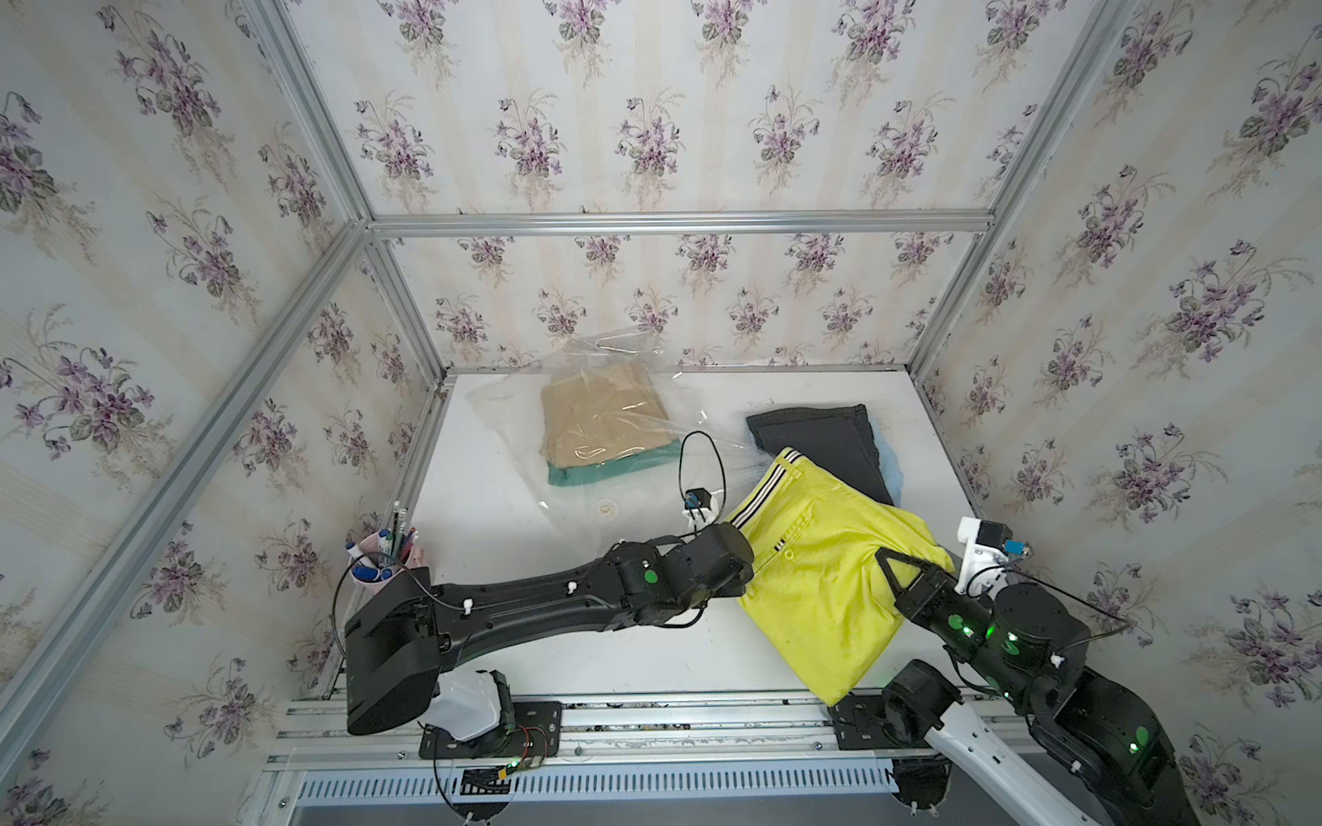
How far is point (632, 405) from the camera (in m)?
1.023
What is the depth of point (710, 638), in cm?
83.1
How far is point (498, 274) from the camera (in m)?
1.073
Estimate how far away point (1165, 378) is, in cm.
68.5
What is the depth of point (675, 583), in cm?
56.7
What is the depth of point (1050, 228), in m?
0.885
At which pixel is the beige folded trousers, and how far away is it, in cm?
(605, 412), 100.3 cm
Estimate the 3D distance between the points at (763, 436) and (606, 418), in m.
0.310
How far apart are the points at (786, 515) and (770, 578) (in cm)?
9.4
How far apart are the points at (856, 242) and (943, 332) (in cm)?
32.6
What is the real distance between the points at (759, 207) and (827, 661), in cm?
79.8
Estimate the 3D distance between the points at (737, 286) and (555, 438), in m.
0.513
